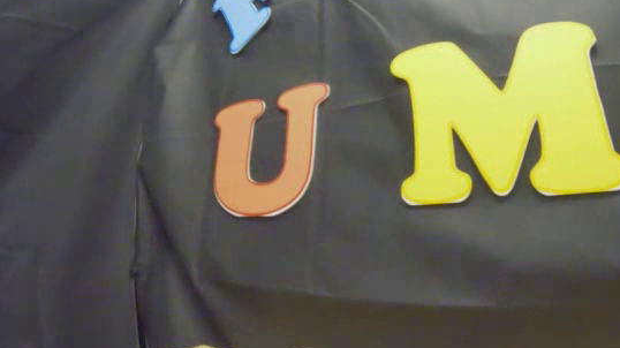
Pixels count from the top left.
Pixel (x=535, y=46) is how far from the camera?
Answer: 0.480 m
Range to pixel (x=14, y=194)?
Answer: 0.726 m
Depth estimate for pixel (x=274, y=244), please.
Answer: 0.700 m
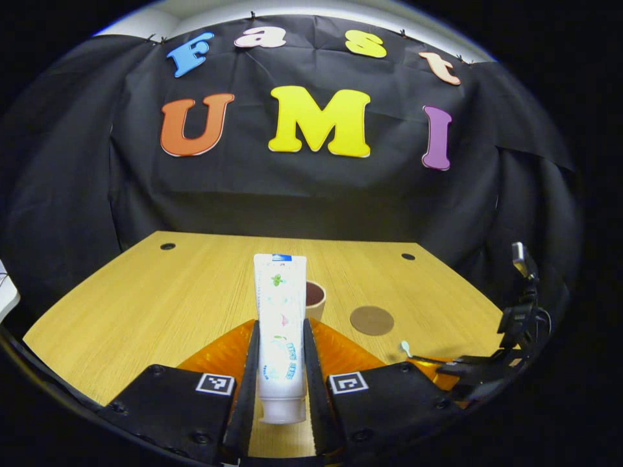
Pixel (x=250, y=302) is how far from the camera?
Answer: 0.358 m
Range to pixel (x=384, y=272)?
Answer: 0.523 m
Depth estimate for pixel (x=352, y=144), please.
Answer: 0.623 m
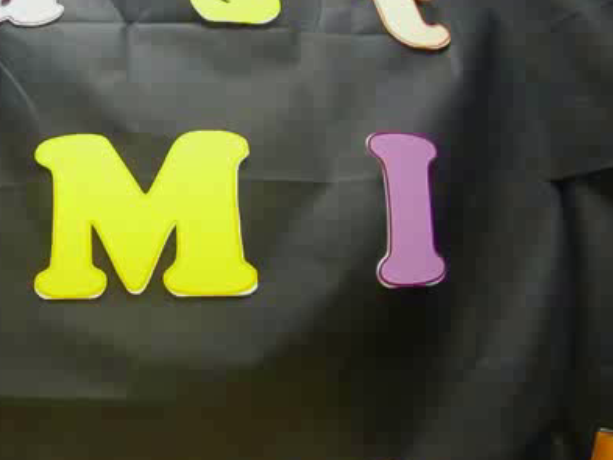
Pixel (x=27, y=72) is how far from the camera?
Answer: 0.698 m
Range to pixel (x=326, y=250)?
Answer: 0.815 m
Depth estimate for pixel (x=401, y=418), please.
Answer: 0.801 m
